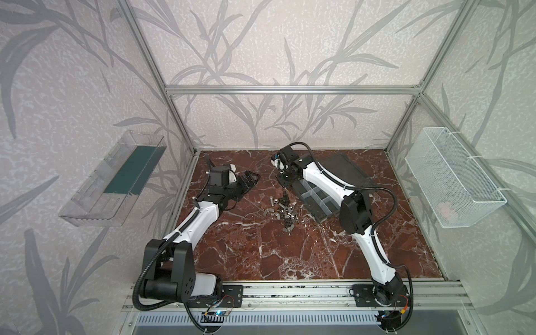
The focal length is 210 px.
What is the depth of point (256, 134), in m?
1.209
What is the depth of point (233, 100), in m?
1.034
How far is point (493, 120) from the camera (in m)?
0.664
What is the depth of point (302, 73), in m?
0.931
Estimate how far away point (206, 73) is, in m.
0.925
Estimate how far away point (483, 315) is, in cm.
70.6
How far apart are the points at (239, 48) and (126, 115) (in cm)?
50.5
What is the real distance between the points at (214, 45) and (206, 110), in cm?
32.8
